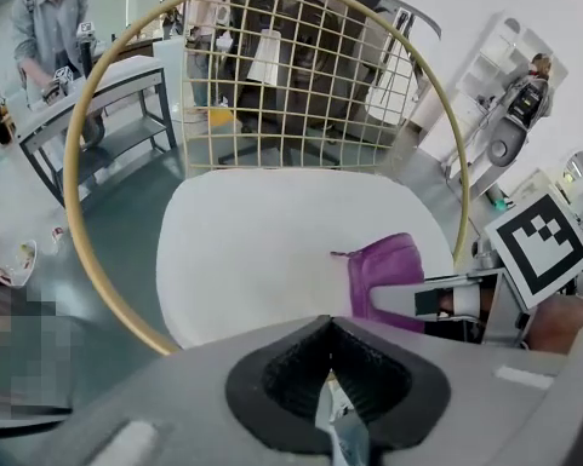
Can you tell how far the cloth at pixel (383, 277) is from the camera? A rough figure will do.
About 7 inches.
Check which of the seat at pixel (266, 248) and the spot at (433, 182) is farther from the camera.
The spot at (433, 182).
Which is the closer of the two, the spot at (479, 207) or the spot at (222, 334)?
The spot at (222, 334).
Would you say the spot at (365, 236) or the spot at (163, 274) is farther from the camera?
The spot at (365, 236).
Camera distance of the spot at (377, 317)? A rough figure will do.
About 6 inches.
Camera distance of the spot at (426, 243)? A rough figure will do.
About 9 inches.
